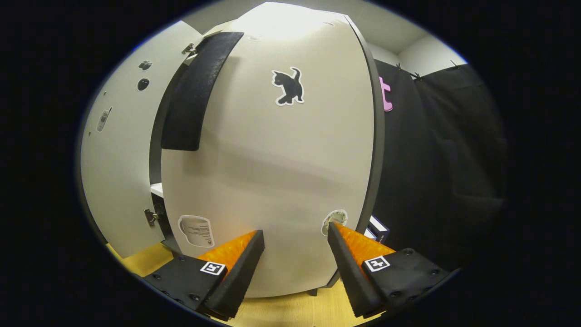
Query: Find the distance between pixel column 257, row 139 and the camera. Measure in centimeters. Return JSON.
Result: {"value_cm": 13.3}
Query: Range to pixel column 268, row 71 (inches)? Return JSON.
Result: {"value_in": 5.0}
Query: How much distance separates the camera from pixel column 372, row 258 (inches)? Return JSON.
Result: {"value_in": 2.7}
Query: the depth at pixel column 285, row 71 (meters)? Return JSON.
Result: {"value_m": 0.131}
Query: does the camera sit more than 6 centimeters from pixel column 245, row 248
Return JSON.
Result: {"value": true}
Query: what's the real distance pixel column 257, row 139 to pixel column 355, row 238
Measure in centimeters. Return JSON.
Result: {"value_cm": 13.9}
